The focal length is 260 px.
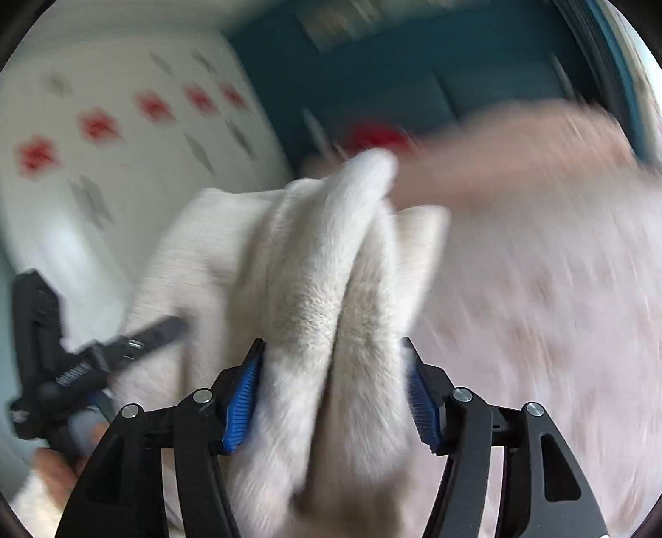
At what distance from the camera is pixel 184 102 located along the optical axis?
1.279m

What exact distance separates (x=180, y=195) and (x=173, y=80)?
3.051 ft

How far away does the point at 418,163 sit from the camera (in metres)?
1.034

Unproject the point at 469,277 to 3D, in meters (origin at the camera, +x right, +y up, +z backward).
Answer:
(0.301, -0.016, -0.515)

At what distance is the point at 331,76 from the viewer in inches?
61.28

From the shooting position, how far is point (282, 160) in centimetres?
205.2

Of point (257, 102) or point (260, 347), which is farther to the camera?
point (257, 102)

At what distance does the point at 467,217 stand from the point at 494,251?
0.261 meters

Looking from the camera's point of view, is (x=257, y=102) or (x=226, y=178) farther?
(x=257, y=102)

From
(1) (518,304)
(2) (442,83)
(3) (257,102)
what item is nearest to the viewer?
(1) (518,304)

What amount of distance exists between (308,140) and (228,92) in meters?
0.784

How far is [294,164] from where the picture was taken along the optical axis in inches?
81.87

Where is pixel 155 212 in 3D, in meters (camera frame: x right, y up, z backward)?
(-0.867, 0.291, -1.072)

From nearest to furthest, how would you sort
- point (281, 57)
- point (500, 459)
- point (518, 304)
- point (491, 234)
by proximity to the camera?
point (500, 459) → point (518, 304) → point (491, 234) → point (281, 57)

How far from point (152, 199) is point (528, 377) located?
149.6cm

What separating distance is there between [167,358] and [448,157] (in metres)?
1.147

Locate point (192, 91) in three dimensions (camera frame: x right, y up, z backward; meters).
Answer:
(-0.956, 1.250, -1.333)

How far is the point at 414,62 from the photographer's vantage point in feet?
4.235

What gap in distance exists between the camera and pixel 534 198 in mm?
680

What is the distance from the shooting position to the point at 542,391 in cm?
22.9

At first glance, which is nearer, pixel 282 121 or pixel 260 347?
pixel 260 347

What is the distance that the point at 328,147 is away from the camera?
71.11 inches

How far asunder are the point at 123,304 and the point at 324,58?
6.629 feet
